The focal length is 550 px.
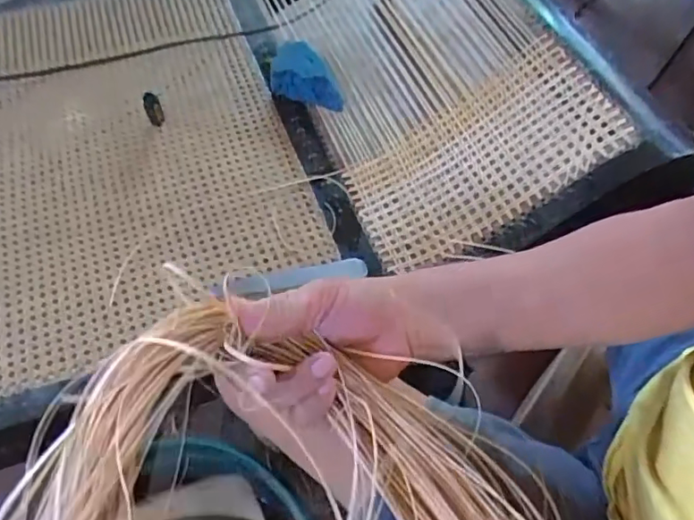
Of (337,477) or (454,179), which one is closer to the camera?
(337,477)

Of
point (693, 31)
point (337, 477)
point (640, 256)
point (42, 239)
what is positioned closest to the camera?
point (640, 256)

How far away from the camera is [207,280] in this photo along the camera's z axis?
0.627 metres

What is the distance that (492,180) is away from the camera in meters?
0.639

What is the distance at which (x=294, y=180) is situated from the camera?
2.315ft

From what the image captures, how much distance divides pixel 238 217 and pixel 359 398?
38.1 centimetres

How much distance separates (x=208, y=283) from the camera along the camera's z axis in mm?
626

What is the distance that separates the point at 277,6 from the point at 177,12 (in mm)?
186

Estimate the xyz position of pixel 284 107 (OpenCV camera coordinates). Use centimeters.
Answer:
(-8.9, -21.6, 76.7)

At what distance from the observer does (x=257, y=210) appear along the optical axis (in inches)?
26.77

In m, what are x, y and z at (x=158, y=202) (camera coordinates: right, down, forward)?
(-0.238, -0.073, 0.680)

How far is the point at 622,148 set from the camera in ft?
1.895

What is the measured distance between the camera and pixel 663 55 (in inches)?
54.64

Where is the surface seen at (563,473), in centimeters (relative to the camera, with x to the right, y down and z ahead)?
(17.6, 17.3, 46.1)

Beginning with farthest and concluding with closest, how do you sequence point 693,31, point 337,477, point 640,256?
point 693,31 → point 337,477 → point 640,256

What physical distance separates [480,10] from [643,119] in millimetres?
626

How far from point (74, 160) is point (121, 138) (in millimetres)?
68

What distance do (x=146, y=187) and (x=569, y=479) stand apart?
0.564 meters

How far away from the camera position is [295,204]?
2.254 ft

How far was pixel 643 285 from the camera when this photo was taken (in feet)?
1.217

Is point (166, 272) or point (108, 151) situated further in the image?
point (108, 151)

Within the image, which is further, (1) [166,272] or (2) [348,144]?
(2) [348,144]

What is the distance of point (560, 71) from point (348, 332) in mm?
451
